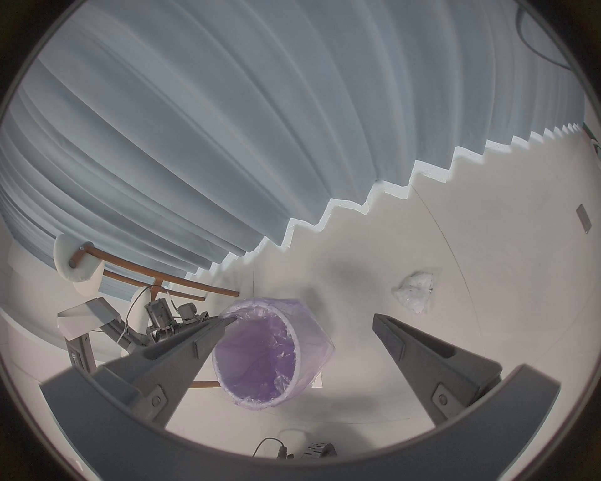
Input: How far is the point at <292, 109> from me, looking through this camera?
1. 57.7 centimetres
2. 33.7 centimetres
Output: 2
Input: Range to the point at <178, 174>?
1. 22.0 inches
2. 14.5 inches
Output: 2
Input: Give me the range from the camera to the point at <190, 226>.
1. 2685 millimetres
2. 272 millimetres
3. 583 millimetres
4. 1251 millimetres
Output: 3
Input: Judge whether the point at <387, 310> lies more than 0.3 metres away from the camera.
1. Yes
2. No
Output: 1
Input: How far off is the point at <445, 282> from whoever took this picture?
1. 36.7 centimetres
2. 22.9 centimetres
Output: 1
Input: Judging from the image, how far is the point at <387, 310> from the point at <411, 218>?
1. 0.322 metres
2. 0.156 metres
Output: 1
